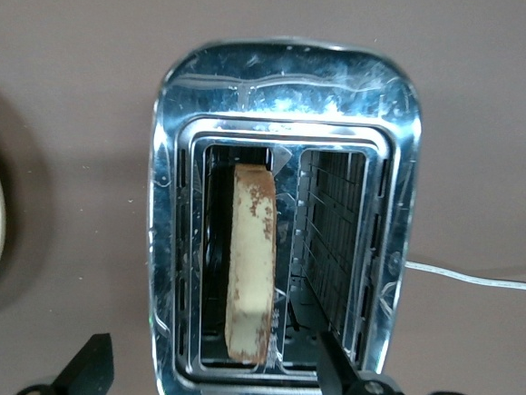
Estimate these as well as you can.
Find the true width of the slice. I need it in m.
0.021 metres
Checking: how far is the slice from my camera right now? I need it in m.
0.160 metres
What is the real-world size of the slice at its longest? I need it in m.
0.101 metres
